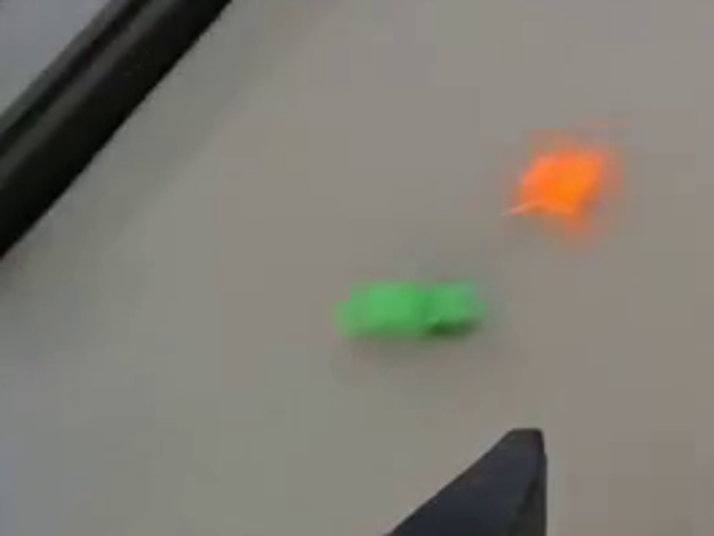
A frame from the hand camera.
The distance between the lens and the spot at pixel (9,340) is 11.8 in.
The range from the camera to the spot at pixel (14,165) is 12.1 in.
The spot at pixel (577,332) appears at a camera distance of 8.8 in.
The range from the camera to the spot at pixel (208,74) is 11.7 in.
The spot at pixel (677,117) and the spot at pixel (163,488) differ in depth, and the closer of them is the spot at pixel (677,117).
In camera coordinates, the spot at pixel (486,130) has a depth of 9.9 in.
